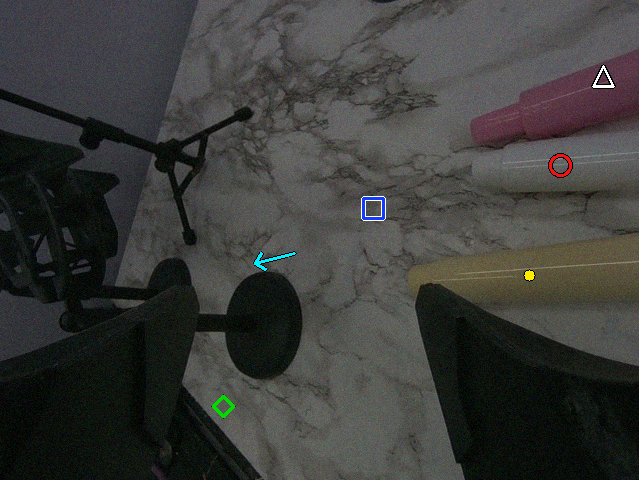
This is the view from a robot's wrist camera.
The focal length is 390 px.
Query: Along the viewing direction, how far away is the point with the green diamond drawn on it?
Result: It's roughly 43.9 centimetres from the lens.
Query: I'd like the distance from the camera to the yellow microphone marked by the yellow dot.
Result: Close to 22.3 centimetres.
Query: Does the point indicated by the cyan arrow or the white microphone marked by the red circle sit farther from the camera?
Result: The point indicated by the cyan arrow is deeper.
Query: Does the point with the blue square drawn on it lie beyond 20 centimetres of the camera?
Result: Yes
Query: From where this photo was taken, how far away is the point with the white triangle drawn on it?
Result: About 21.6 centimetres.
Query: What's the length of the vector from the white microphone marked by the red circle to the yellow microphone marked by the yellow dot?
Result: They're about 6.6 centimetres apart.
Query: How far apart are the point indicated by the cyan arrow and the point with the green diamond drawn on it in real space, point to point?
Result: That's roughly 16.4 centimetres.
